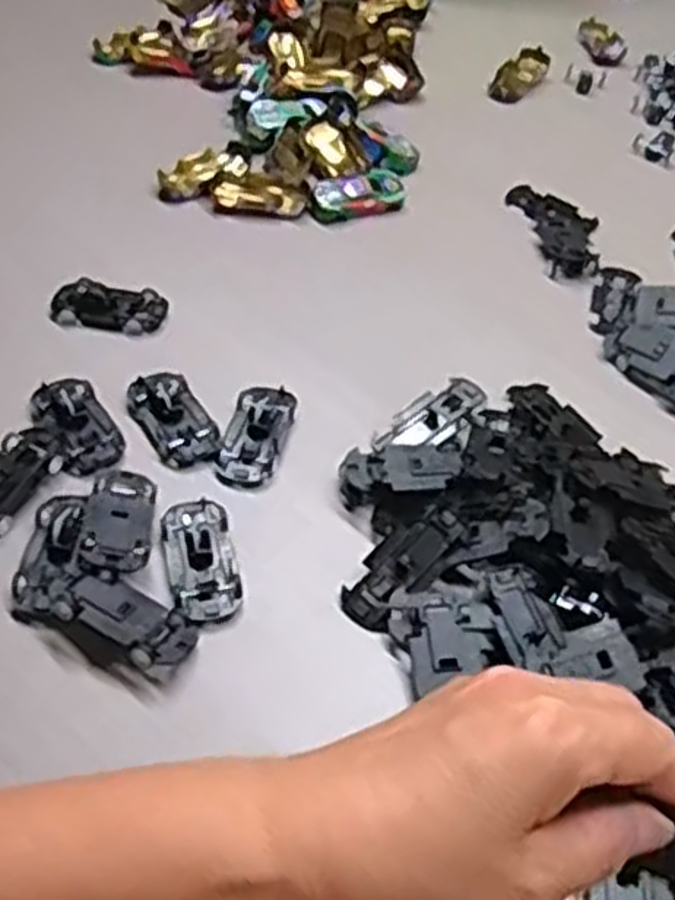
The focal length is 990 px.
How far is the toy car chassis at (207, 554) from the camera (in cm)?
45.0
